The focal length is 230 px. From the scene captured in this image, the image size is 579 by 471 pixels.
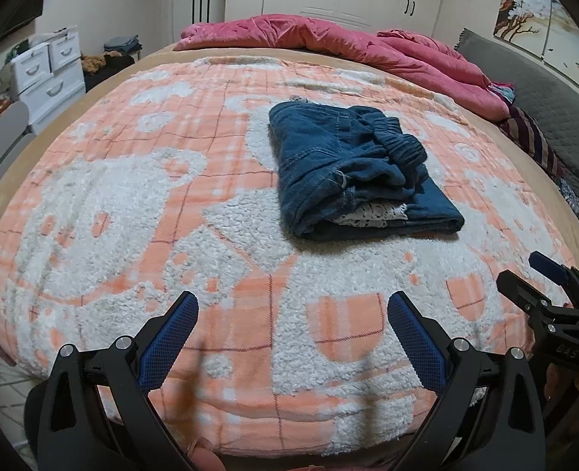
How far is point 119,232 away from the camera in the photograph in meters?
0.158

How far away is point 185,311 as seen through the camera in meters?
0.097

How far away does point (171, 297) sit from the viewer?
139 millimetres

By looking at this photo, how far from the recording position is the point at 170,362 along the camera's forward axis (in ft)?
0.253

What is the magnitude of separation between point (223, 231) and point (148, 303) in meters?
0.078

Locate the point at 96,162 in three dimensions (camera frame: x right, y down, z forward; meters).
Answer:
(-0.239, -0.088, 0.205)

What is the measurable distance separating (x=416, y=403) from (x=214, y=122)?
1.196 feet

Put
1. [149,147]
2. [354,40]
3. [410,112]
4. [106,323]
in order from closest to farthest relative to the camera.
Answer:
[106,323], [149,147], [410,112], [354,40]

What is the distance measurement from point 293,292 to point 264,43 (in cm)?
102.8

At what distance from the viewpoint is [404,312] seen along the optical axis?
0.092 metres

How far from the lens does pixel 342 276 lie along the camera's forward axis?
0.164 meters

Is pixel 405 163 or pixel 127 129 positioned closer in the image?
pixel 405 163

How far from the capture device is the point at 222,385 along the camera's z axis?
0.382 ft

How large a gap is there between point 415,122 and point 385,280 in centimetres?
38.6

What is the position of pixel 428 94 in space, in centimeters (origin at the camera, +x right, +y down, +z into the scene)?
(40.9, -41.4, 50.6)

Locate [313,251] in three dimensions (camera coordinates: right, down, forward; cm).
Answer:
(1.8, 1.2, 17.3)

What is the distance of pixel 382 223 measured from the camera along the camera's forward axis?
0.607 feet

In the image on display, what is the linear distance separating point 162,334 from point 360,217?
15.0 centimetres

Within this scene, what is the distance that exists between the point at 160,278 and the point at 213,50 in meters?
0.952

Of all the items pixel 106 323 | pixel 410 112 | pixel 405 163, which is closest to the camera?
pixel 106 323

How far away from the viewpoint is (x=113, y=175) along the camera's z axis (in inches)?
7.69

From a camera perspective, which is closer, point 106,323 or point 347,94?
point 106,323

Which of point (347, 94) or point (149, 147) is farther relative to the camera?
point (347, 94)
